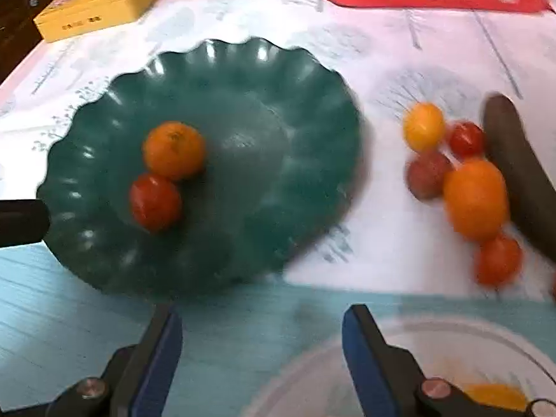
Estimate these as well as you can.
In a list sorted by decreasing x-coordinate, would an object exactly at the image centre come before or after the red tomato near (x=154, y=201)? Before
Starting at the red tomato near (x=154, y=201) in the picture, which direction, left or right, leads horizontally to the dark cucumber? Right
